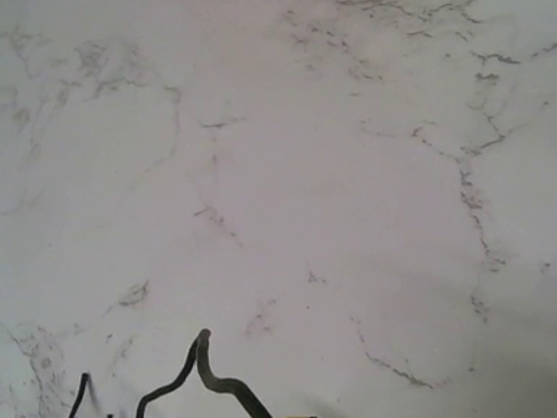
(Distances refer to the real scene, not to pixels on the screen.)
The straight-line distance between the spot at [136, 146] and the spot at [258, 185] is 81 mm.
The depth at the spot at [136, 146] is 248 mm.
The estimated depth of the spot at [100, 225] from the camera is 233 mm.
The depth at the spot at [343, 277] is 152 mm.
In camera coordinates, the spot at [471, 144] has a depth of 150 mm.
